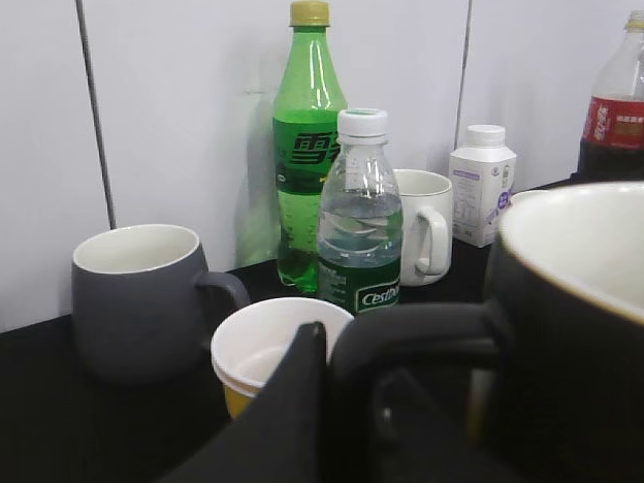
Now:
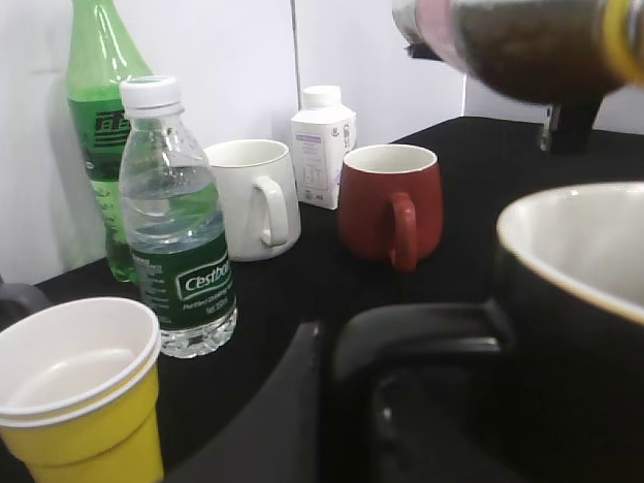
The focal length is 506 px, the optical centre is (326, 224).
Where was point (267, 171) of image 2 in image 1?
[431, 203]
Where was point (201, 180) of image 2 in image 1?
[391, 205]
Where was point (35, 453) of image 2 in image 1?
hidden
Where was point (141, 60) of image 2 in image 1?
[340, 91]
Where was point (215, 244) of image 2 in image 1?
[393, 266]
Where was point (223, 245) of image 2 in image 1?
[398, 268]
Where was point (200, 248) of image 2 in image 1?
[381, 267]
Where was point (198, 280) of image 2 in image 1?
[374, 296]
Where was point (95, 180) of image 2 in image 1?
[283, 191]
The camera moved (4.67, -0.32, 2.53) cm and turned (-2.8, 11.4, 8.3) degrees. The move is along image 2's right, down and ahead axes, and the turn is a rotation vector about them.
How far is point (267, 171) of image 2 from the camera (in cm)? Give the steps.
Same point in image 1: (431, 203)
Lens distortion: small
With the camera's turn undone = (431, 203) rotated by (2.8, -11.4, -8.3) degrees = (324, 171)
Parallax in x = 324 - 267 = 57 px
Pixels from centre = 324 - 326 = -2 px
Depth = (focal length * move right - pixels from centre * move ahead) / parallax = (506 * 4.67 - (-2) * 2.53) / 57 = (2363.02 - (-5.06)) / 57 = 2368.08 / 57 = 41.5 cm
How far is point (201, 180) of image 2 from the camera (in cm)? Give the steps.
Same point in image 1: (391, 205)
Lens distortion: small
With the camera's turn undone = (391, 205) rotated by (2.8, -11.4, -8.3) degrees = (285, 178)
Parallax in x = 285 - 201 = 84 px
Pixels from centre = 285 - 326 = -41 px
Depth = (focal length * move right - pixels from centre * move ahead) / parallax = (506 * 4.67 - (-41) * 2.53) / 84 = (2363.02 - (-103.73)) / 84 = 2466.75 / 84 = 29.4 cm
